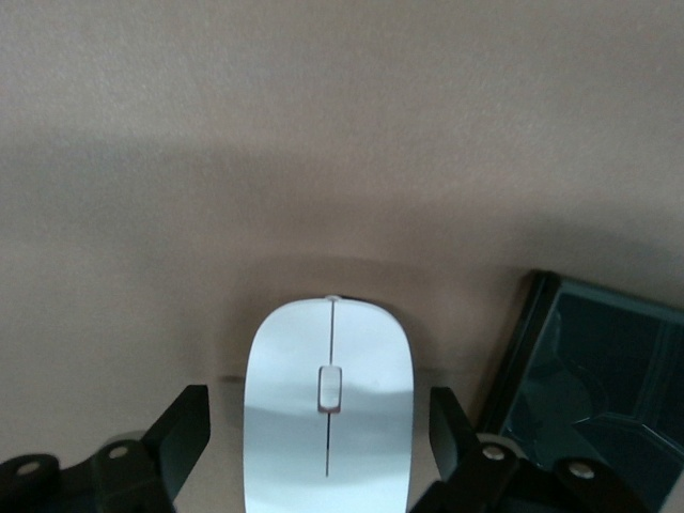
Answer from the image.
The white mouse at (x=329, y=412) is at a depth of 13 cm.
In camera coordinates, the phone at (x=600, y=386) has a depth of 14 cm.
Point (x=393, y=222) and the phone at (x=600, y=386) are 9 cm apart.
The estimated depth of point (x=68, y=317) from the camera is 15 cm.
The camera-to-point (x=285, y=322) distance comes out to 13 cm.
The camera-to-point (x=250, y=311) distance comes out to 15 cm.
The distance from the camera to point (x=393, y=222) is 14 cm.
